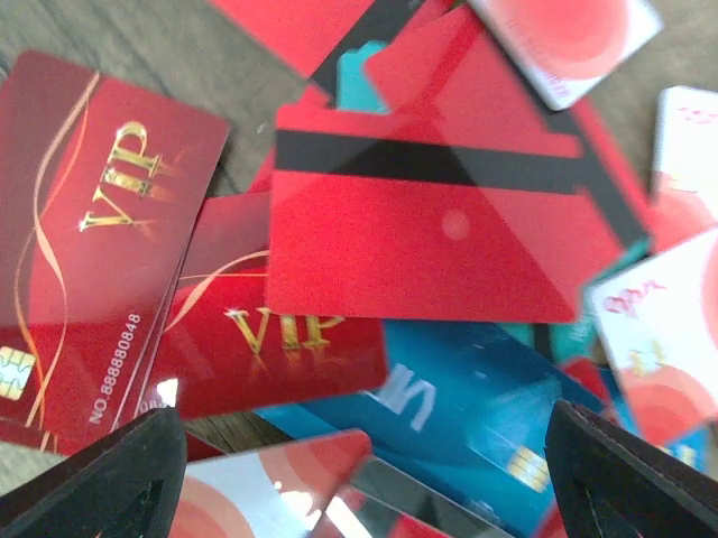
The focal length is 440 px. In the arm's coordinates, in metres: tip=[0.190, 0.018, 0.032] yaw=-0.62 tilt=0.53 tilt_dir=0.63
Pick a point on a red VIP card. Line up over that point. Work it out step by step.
Red VIP card: at (108, 161)
Going straight down, the gripper lands at: (353, 412)
Error right in the picture ≈ -0.062 m
Error up in the picture ≈ 0.064 m
Picture right, in the arm's axes = (cos(yaw), sin(yaw)) = (cos(-0.62), sin(-0.62)) = (0.814, -0.581)
Picture up, in the arm's axes = (-sin(yaw), cos(yaw)) = (0.581, 0.814)
Move = error right × picture right + error up × picture up = -0.062 × (0.814, -0.581) + 0.064 × (0.581, 0.814) = (-0.013, 0.088) m
New position = tip + move = (0.190, 0.018) + (-0.013, 0.088) = (0.177, 0.106) m
Distance to move = √((-0.013)² + 0.088²) = 0.089 m
Lined up already (within 0.02 m)? 0.089 ≥ 0.02, so no
